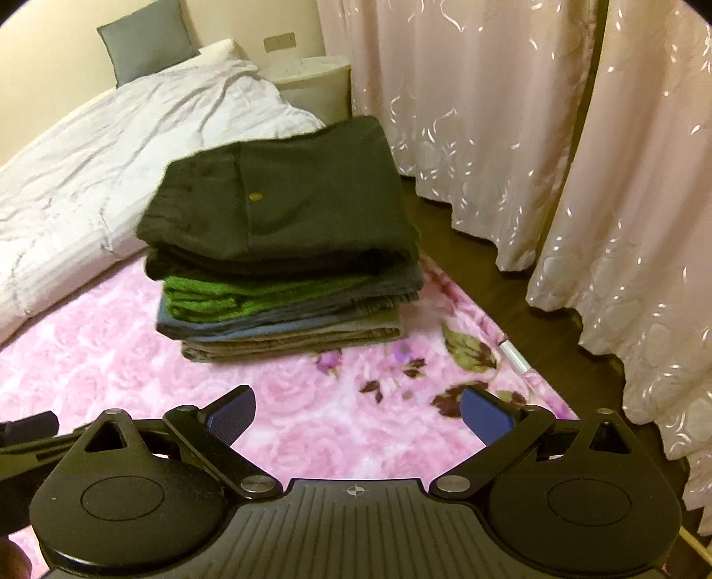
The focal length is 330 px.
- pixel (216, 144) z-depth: 60.6 cm
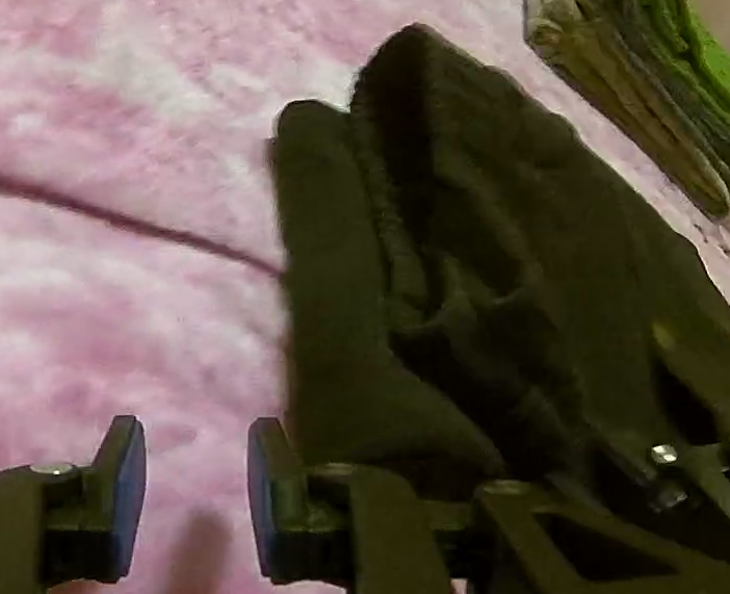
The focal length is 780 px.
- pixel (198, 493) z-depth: 17.6 cm
